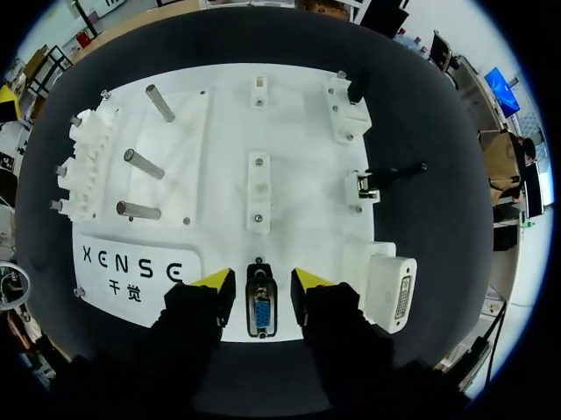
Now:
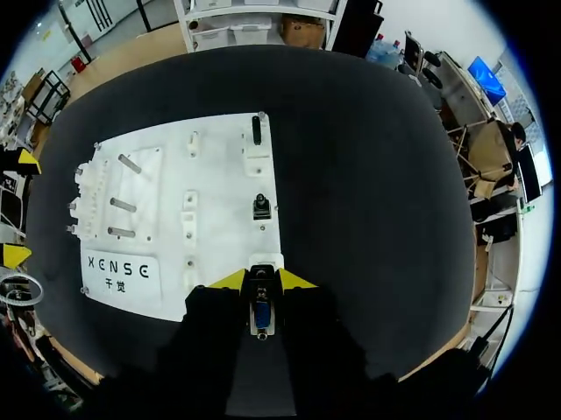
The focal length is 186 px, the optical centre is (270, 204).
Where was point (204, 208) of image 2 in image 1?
[278, 178]
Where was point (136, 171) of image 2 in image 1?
[167, 118]
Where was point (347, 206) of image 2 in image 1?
[425, 194]
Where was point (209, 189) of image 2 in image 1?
[286, 152]
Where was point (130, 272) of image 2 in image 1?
[149, 273]
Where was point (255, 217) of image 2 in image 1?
[360, 194]
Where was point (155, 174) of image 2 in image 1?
[198, 124]
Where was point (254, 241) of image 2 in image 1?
[348, 228]
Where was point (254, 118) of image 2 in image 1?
[362, 72]
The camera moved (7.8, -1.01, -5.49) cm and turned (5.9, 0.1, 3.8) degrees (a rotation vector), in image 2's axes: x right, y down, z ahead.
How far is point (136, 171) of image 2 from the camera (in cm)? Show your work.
Match in image 1: (167, 118)
Lens distortion: too large to triangulate
Depth by eye ≈ 18.6 cm
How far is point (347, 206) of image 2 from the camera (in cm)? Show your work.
Match in image 1: (425, 194)
Lens distortion: too large to triangulate
Depth by eye ≈ 20.8 cm
